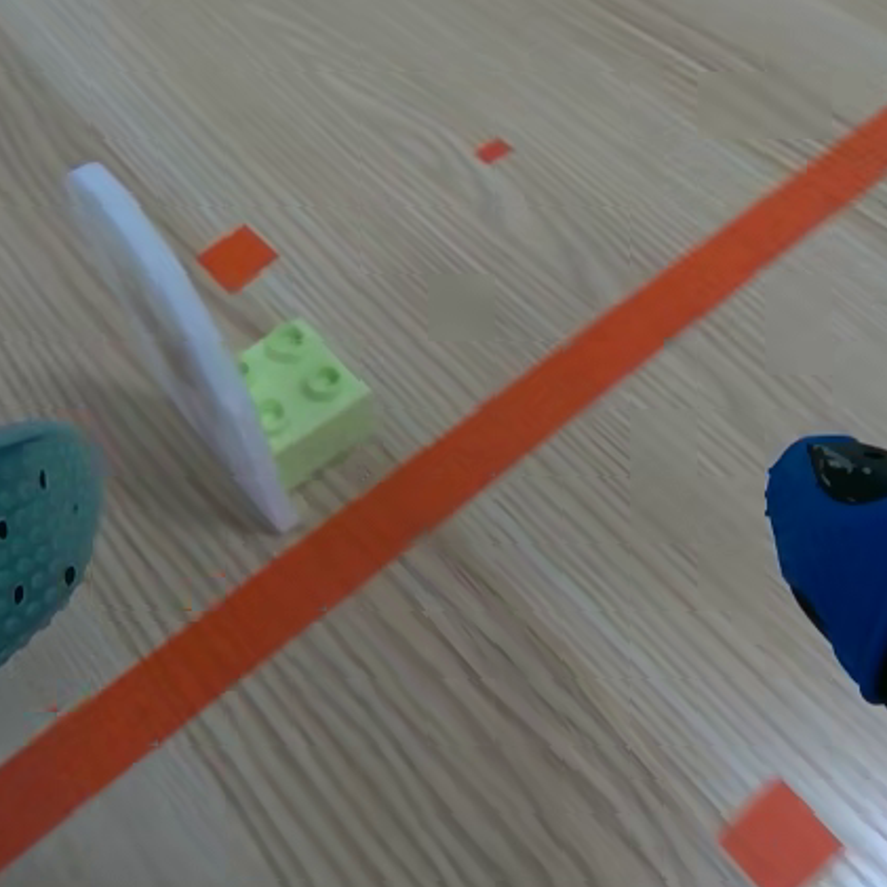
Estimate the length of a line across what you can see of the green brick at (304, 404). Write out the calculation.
Actual span ≈ 3.6 cm
Opposite edges: (261, 339), (338, 455)
Apparent span = √((338 - 261)² + (455 - 339)²) = 139 px
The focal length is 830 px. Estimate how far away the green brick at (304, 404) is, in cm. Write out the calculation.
Distance from the camera = focal length × actual span / apparent span = 830 × 3.6 / 139 = 21.5 cm
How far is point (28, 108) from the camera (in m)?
0.293
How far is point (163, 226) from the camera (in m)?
0.264
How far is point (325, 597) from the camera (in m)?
0.202
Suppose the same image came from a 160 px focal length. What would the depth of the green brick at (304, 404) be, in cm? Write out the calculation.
Distance from the camera = focal length × actual span / apparent span = 160 × 3.6 / 139 = 4.1 cm
